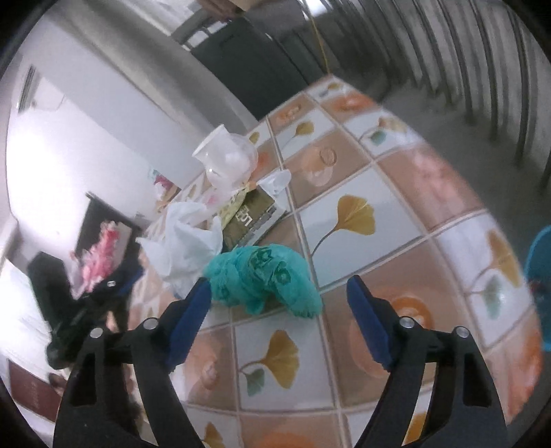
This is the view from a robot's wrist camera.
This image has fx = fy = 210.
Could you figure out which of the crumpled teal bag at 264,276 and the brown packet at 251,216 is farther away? the brown packet
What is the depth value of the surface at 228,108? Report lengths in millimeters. 849 mm
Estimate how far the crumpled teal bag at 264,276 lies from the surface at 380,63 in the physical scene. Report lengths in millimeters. 1539 mm
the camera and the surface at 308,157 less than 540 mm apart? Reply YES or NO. YES
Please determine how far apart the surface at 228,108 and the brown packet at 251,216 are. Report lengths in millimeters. 836 mm
